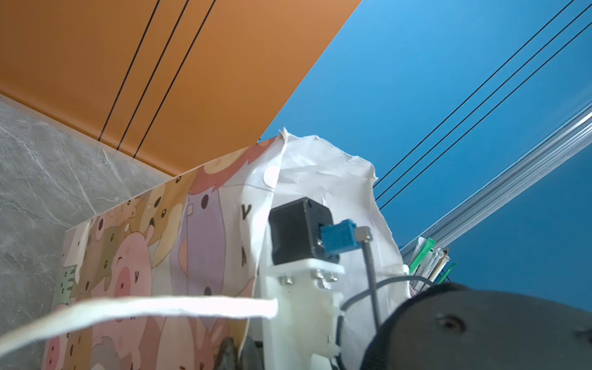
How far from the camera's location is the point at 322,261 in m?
0.161

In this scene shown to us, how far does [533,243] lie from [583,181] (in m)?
0.156

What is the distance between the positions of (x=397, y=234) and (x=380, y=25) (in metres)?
0.557

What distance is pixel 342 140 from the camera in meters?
0.685

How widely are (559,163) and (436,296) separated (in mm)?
910

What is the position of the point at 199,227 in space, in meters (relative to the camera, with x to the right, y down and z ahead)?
(-0.046, 0.018, 0.133)

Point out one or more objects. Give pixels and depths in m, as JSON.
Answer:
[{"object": "bag", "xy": [129, 278], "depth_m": 0.163}]

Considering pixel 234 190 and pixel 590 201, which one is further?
pixel 590 201

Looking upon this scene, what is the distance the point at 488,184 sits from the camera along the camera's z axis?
2.847 feet

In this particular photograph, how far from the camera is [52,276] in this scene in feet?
1.000

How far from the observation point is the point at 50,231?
334 mm

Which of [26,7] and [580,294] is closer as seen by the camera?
[26,7]

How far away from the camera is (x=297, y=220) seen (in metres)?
0.161

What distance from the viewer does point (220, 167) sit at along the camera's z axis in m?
0.138

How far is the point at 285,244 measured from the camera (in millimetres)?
159

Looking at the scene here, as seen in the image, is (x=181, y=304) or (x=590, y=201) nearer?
(x=181, y=304)

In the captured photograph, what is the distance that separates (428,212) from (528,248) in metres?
0.205

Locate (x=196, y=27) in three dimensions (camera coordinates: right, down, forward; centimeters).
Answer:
(-16.7, -24.4, 47.1)
